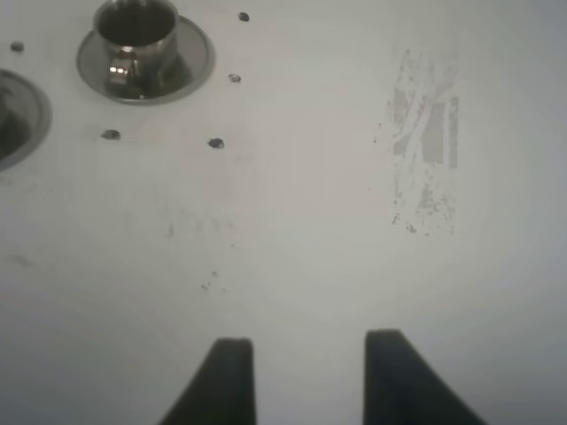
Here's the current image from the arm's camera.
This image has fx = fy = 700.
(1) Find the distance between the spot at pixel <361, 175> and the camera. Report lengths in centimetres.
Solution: 44.3 cm or so.
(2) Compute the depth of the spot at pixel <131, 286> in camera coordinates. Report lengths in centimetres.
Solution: Depth: 39.4 cm.
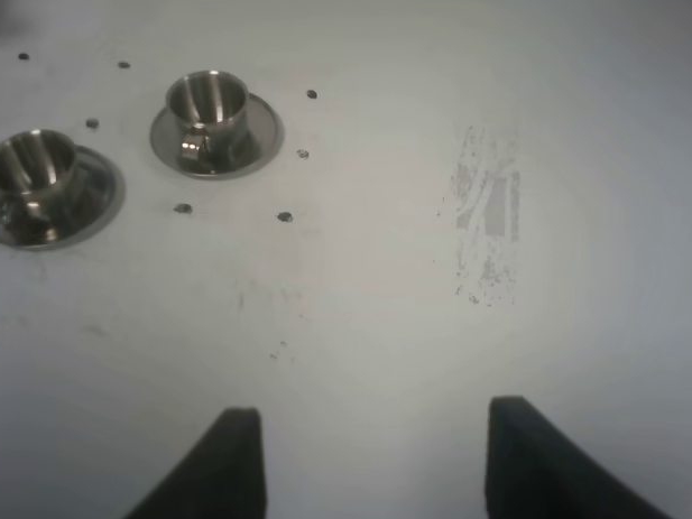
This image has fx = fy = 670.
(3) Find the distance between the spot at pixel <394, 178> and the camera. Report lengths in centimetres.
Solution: 48.0 cm or so.
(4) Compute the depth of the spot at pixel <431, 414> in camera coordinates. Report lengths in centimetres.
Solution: Depth: 37.2 cm.
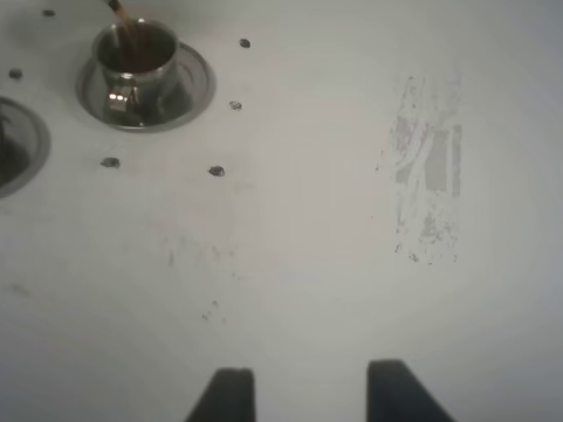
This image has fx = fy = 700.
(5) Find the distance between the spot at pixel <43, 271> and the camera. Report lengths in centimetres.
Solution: 40.9 cm or so.
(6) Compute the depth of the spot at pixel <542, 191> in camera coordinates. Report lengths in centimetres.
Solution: Depth: 45.0 cm.
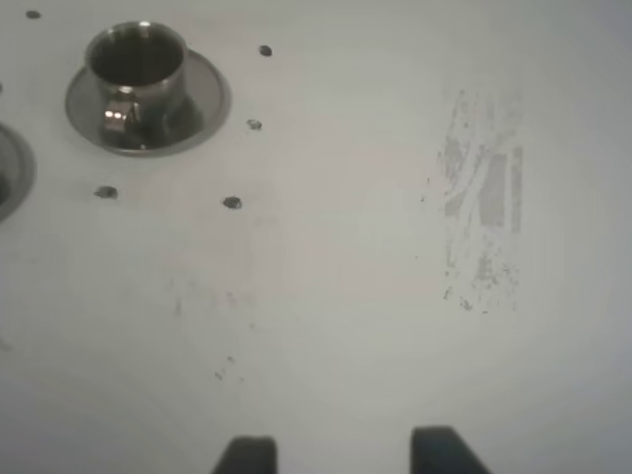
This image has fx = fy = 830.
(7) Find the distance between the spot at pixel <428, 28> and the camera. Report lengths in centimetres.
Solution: 55.4 cm or so.
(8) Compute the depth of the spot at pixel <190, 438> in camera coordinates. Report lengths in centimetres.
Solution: Depth: 37.1 cm.
